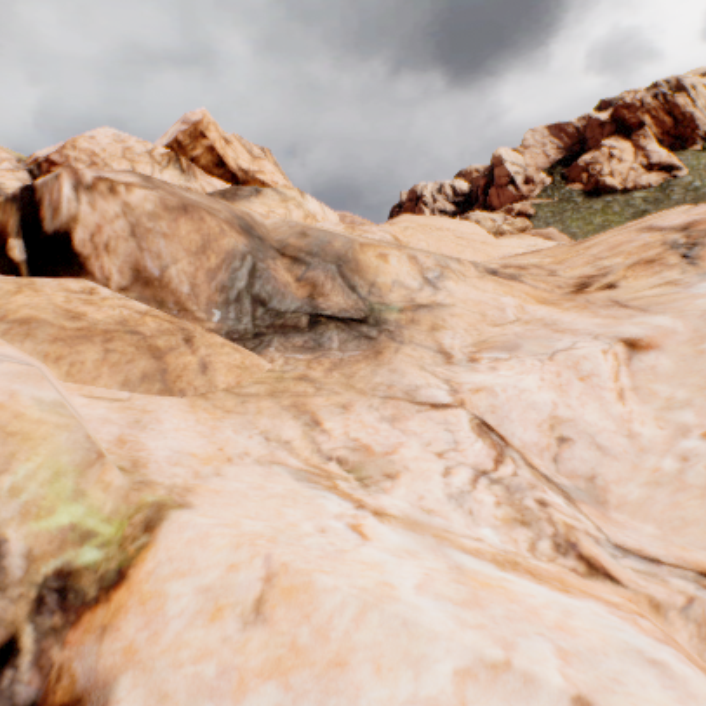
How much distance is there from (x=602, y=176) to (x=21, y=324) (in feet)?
269

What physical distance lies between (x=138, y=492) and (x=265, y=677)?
2.45 meters

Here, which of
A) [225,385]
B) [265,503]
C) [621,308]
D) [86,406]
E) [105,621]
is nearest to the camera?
[105,621]

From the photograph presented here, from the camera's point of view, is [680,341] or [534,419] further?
[680,341]

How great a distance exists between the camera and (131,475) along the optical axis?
5775 mm

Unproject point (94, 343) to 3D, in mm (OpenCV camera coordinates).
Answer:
(-4042, -136, 8705)

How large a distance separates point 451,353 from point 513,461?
3.63 meters

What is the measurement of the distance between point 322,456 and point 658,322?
682 centimetres

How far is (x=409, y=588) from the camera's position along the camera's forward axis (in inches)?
167

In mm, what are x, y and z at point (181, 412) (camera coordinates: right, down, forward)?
(-2472, 877, 8009)

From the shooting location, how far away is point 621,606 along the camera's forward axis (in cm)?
473

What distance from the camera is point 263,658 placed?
3798 mm

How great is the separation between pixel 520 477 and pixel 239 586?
379cm

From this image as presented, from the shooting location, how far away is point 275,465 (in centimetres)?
668

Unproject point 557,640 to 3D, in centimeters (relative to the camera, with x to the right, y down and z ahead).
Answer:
(140, 197, 377)

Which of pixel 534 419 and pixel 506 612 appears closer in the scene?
pixel 506 612

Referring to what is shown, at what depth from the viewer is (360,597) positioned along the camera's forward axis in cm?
394

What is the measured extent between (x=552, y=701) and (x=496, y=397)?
5671mm

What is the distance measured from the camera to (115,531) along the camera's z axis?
514 cm

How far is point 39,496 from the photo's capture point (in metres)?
4.91

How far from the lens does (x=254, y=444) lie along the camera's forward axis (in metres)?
7.25

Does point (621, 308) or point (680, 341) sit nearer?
point (680, 341)

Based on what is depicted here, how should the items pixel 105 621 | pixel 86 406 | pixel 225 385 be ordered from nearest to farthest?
pixel 105 621 → pixel 86 406 → pixel 225 385
